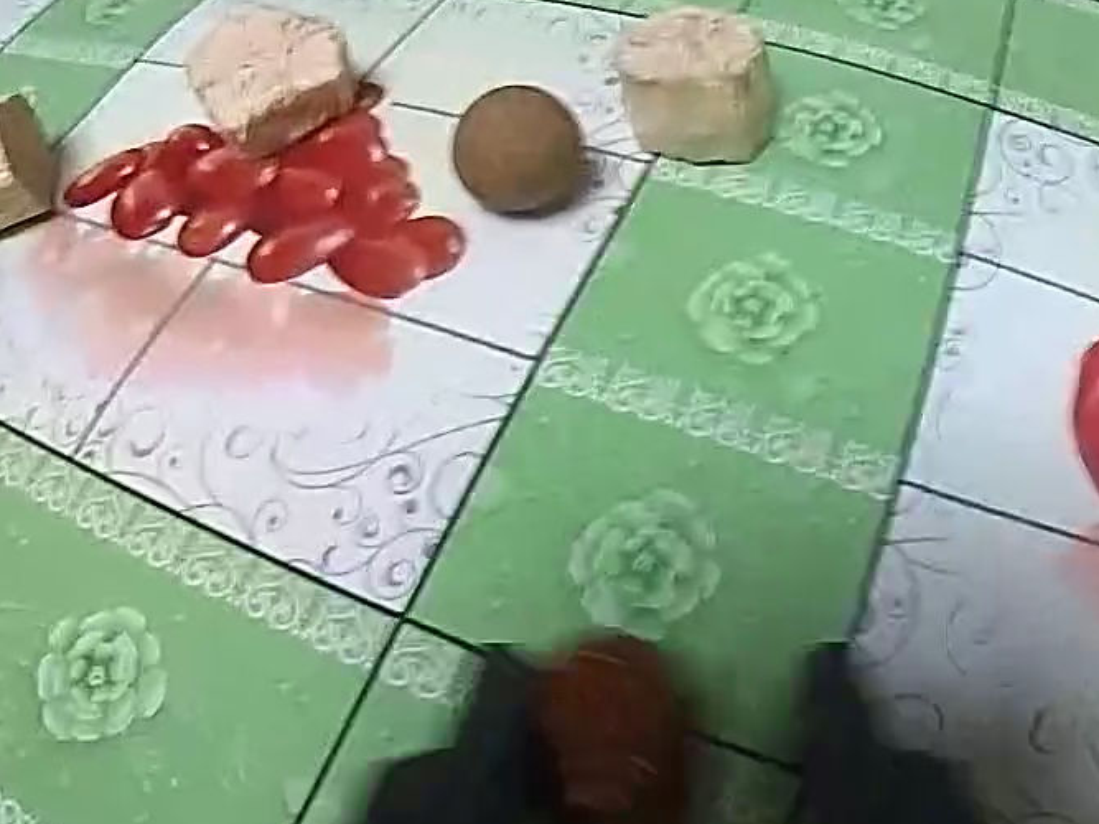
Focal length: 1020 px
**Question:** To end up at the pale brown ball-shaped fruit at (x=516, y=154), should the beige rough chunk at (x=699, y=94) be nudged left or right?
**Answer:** left

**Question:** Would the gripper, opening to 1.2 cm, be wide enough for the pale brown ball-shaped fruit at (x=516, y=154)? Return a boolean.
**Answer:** false

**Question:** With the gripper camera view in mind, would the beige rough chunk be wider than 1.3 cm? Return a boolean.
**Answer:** true

